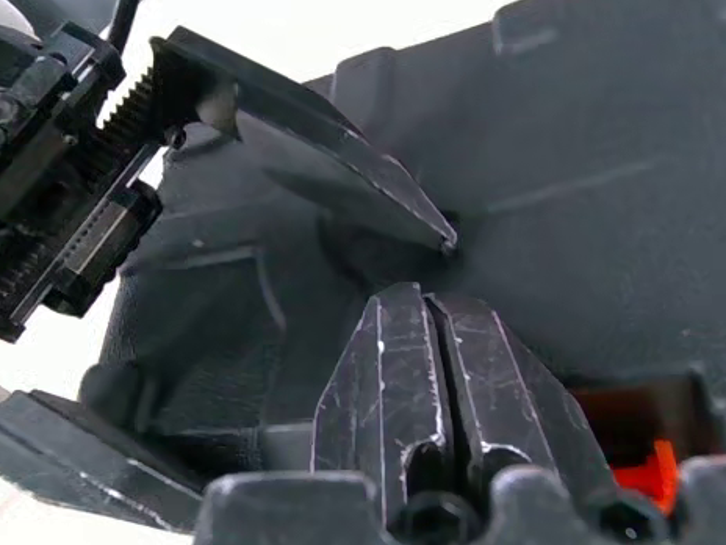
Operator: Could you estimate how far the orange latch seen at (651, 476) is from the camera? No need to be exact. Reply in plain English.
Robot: Along the camera's viewing axis, the orange latch seen at (651, 476) is 0.09 meters out.
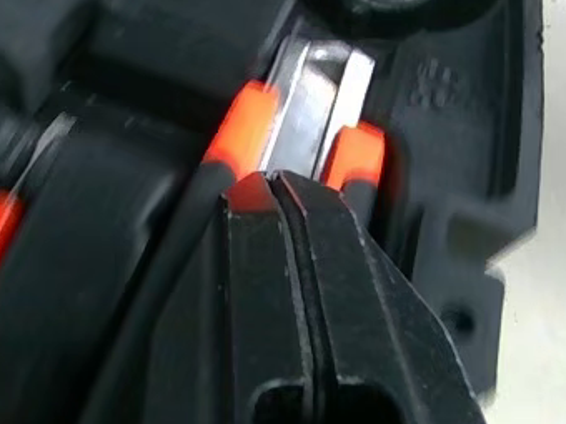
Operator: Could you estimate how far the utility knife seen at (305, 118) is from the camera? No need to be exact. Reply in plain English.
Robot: Along the camera's viewing axis, the utility knife seen at (305, 118) is 0.12 meters out.
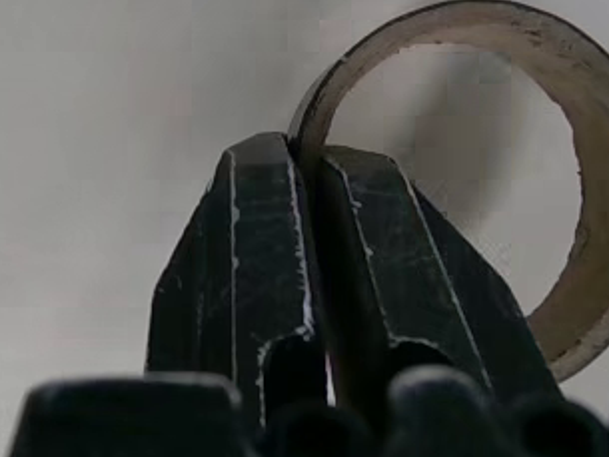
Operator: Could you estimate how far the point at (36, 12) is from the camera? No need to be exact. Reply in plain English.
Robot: Along the camera's viewing axis, the point at (36, 12) is 0.11 meters out.
